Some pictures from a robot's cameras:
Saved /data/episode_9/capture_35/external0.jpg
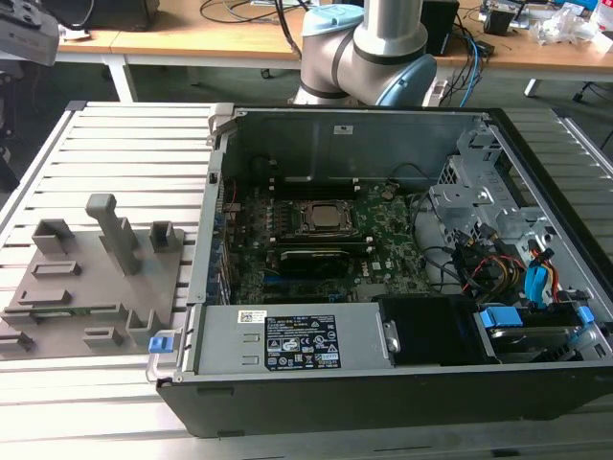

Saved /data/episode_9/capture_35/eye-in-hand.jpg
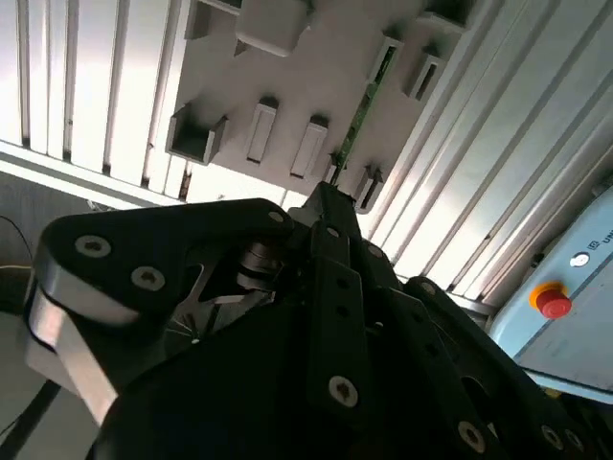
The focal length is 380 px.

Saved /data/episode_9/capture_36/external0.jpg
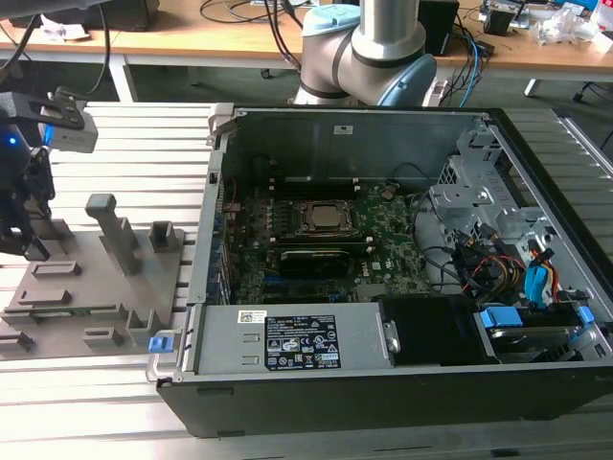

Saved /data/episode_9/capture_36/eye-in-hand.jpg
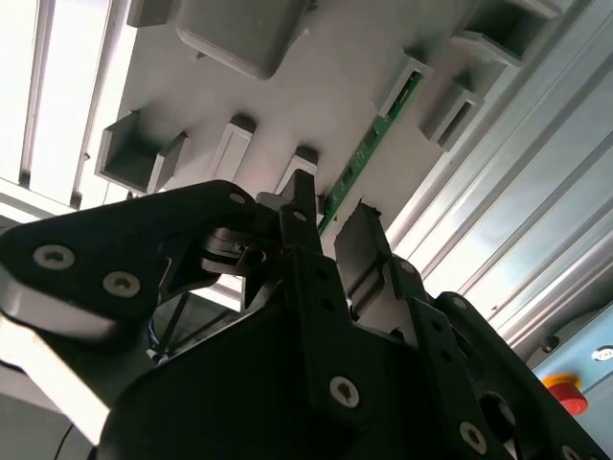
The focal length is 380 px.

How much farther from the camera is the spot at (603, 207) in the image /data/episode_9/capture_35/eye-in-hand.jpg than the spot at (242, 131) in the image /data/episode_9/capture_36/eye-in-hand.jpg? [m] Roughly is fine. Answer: 0.09
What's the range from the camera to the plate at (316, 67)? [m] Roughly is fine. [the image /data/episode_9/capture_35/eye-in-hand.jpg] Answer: 0.32
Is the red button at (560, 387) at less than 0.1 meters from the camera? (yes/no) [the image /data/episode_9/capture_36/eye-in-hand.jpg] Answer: No.
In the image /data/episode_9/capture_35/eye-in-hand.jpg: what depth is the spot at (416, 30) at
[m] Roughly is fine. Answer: 0.30
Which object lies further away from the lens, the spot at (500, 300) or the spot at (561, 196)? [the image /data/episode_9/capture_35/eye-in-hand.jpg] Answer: spot at (500, 300)
